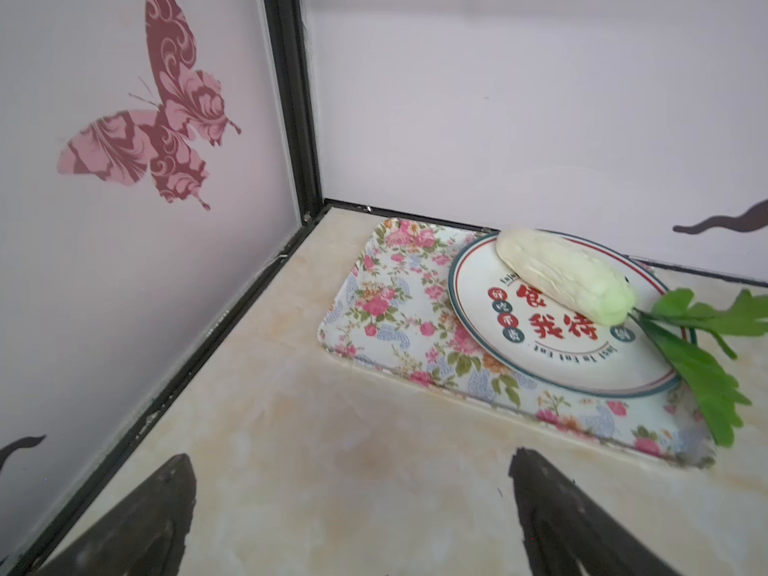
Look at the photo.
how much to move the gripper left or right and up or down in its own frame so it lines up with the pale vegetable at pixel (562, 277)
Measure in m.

Aligning the claw with the pale vegetable at pixel (562, 277) in the gripper's frame takes 0.191 m right and 0.043 m down.

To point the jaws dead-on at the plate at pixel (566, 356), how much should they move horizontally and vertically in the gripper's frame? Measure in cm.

The sideways and vertical offset from the gripper's axis to the plate at pixel (566, 356) is 18.0 cm right and 8.7 cm down.

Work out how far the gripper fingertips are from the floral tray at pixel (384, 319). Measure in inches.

I'd put it at 9.1 in.

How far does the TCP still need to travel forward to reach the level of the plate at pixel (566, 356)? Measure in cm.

Estimated 16.2 cm.

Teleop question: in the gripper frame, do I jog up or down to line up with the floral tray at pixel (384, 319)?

In the tool frame, pointing straight at the floral tray at pixel (384, 319) requires the gripper to move down.

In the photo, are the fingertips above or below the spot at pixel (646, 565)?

In the photo, the fingertips are above the spot at pixel (646, 565).

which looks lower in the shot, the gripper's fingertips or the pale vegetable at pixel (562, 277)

In the shot, the gripper's fingertips appear lower than the pale vegetable at pixel (562, 277).

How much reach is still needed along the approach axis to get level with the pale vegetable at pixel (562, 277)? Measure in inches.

About 8.3 in, forward only.

